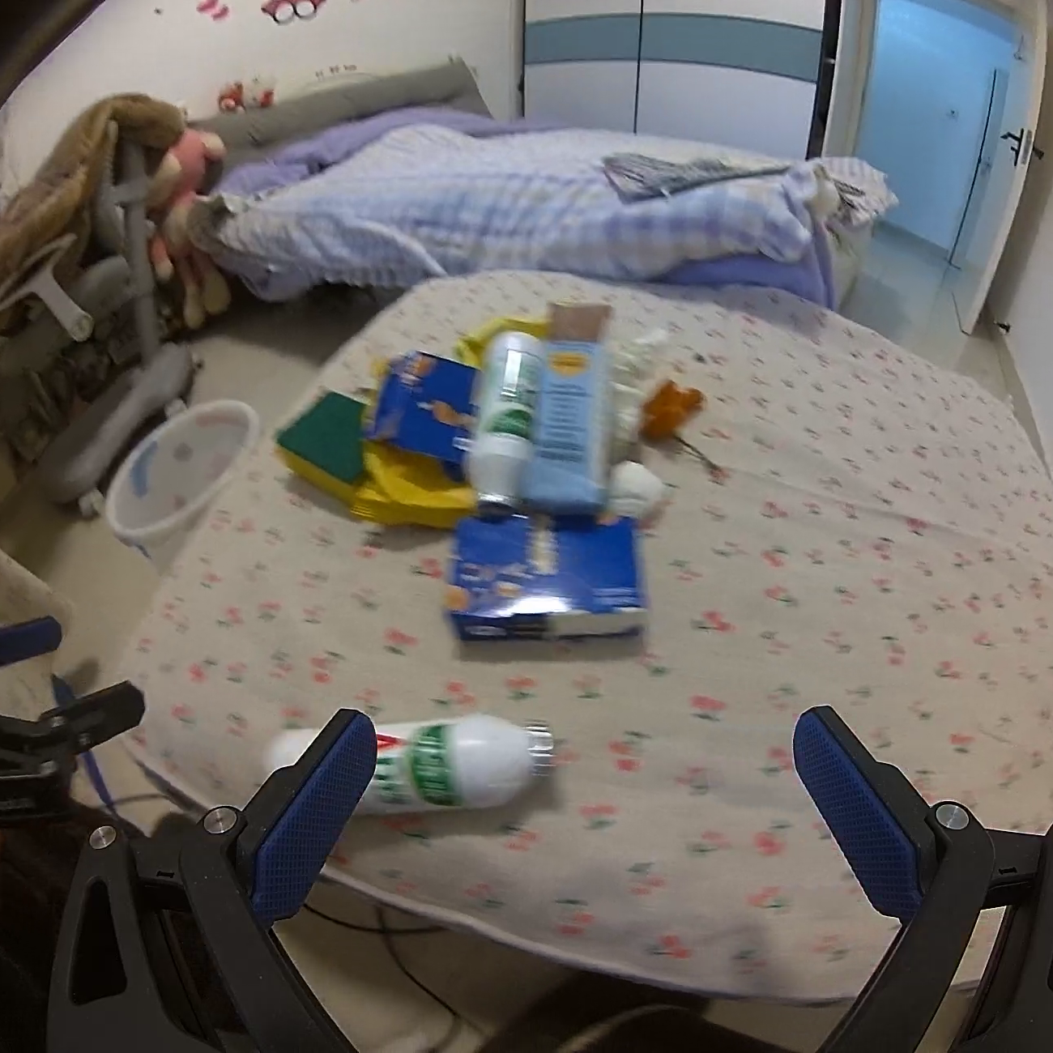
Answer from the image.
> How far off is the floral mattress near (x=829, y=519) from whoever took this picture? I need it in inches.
about 11.7in
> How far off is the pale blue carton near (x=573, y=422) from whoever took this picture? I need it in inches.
about 9.5in
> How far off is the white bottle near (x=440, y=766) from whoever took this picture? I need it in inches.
about 6.5in
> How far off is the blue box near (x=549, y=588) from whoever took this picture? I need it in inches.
about 9.0in
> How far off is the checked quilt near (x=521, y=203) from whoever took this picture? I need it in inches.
about 21.5in
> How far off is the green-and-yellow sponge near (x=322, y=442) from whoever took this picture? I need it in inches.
about 11.1in
